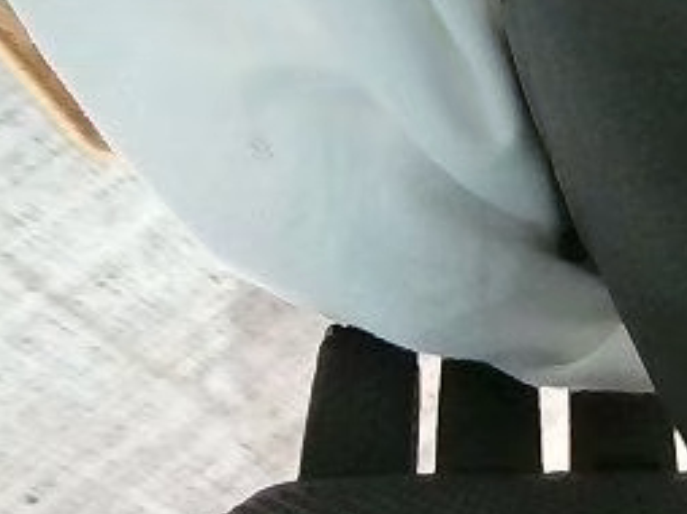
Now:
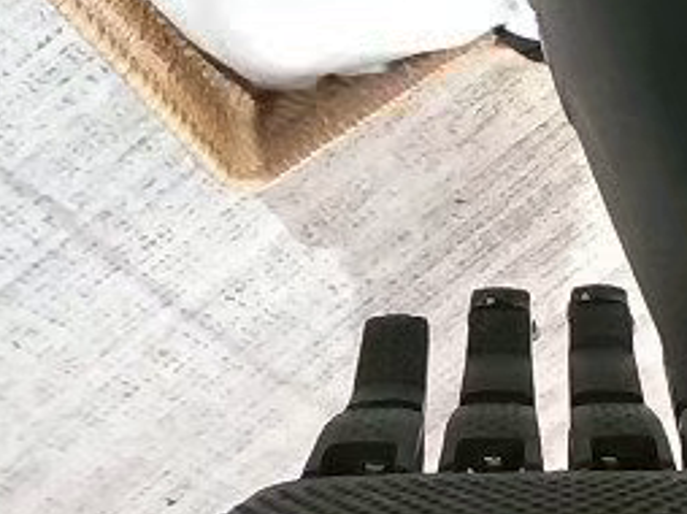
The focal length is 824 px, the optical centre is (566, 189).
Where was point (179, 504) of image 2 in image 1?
[41, 503]
